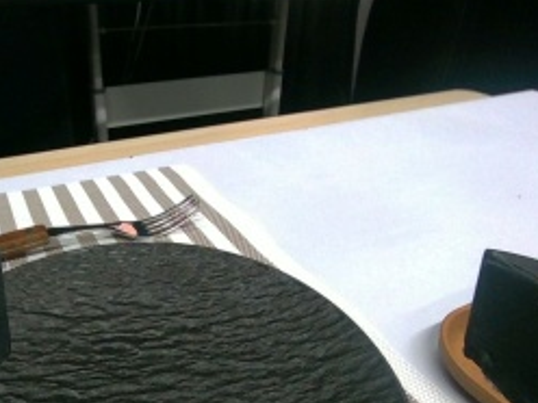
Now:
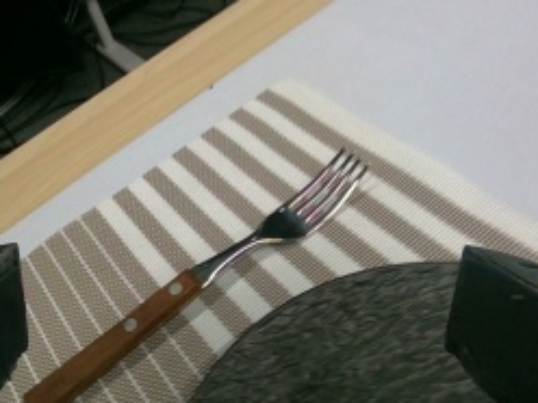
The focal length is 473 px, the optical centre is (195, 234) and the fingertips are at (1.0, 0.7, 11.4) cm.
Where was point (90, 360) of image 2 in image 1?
out of view
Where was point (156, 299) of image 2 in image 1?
[10, 235]
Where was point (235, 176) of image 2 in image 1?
[114, 199]
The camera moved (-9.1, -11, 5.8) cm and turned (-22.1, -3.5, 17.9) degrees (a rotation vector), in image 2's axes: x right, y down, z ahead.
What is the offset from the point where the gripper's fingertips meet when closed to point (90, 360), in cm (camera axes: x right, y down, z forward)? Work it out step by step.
In image 1: out of view, so can't triangulate
Depth ≈ 21.9 cm
Right of the camera = (x − centre x) × depth / focal length = (90 − 195) × 21.9 / 473 = -4.9 cm
Down from the camera = (y − centre y) × depth / focal length = (360 − 234) × 21.9 / 473 = 5.8 cm
From the fingertips = (right, down, depth) − fingertips = (-4.9, 5.8, 21.9) − (1.0, 0.7, 11.4) = (-5.9, 5.1, 10.5) cm
Between the fingers? no
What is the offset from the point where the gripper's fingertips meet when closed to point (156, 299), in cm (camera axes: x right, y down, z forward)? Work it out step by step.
In image 1: (10, 235)
Lens distortion: small
Without the rotation = (10, 235) rotated by (22.1, 3.5, -17.9) degrees = (14, 105)
Disparity in y = 105 − 299 = -194 px
Pixels from centre = 105 − 234 = -129 px
Depth = (focal length × move down − pixels from centre × move ahead) / disparity = (473 × (-11) − (-129) × 5.8) / (-194) = (-5203 − (-748.2)) / (-194) = -4454.8 / (-194) = 23.0 cm
Right of the camera = (x − centre x) × depth / focal length = (156 − 195) × 23.0 / 473 = -1.9 cm
Down from the camera = (y − centre y) × depth / focal length = (299 − 234) × 23.0 / 473 = 3.2 cm
From the fingertips = (right, down, depth) − fingertips = (-1.9, 3.2, 23.0) − (1.0, 0.7, 11.4) = (-2.9, 2.5, 11.6) cm
Between the fingers? no
